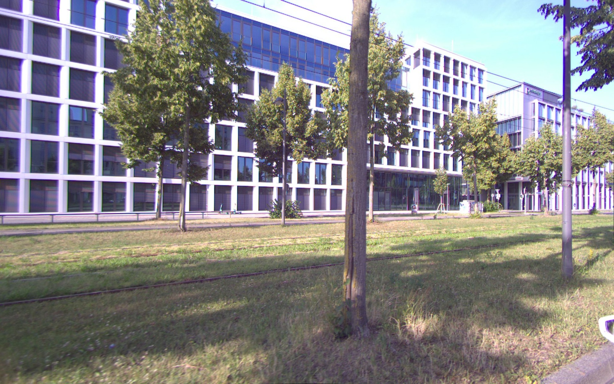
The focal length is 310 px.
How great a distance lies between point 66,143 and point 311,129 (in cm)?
2366

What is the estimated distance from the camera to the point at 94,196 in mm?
30465

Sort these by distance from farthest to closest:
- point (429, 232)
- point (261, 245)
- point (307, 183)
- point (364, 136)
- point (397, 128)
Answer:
point (307, 183) → point (397, 128) → point (429, 232) → point (261, 245) → point (364, 136)

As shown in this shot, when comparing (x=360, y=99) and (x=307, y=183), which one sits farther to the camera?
(x=307, y=183)

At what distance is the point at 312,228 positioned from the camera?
1390 cm

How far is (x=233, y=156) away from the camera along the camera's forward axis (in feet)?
123

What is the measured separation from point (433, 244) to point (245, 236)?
20.4 feet

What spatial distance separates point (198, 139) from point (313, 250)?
16.4 m

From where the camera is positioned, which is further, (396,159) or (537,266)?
(396,159)

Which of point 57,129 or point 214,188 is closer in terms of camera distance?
point 57,129

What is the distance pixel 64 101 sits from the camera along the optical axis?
29326 millimetres

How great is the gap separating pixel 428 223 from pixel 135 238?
13.7 metres

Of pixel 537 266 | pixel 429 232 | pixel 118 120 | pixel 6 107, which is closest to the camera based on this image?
pixel 537 266

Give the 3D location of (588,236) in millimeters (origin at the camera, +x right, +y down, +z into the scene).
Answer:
(10213, 1502, 11533)

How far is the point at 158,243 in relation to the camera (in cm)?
948

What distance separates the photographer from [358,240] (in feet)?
9.91

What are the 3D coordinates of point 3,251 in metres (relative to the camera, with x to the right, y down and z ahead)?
(-7.75, 1.39, 7.97)

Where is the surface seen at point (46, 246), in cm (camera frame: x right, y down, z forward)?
(-734, 139, 880)

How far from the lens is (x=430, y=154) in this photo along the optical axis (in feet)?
181

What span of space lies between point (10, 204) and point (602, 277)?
38281 millimetres

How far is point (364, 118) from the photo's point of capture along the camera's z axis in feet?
10.1

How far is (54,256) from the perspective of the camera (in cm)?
722

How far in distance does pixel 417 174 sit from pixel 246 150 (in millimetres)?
32735
